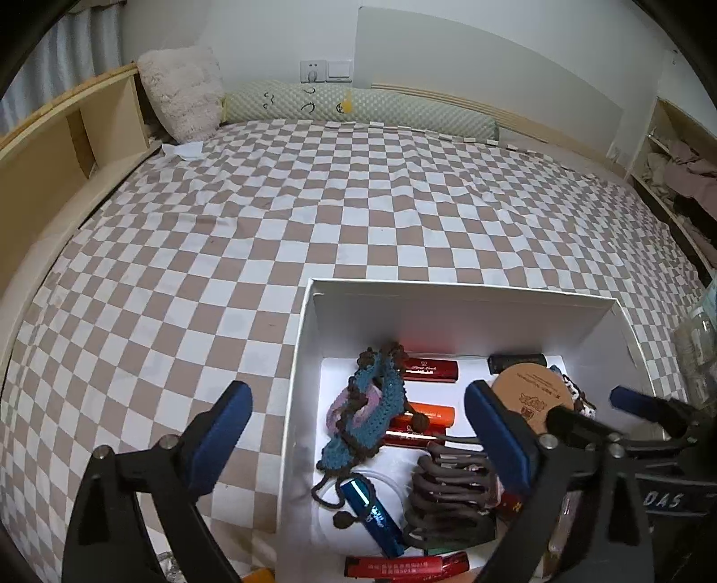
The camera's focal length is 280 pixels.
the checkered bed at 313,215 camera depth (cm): 39.4
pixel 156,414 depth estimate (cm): 21.3
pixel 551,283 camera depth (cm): 34.9
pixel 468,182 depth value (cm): 50.2
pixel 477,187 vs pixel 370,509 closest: pixel 370,509
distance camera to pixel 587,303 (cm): 19.5
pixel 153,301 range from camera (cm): 28.7
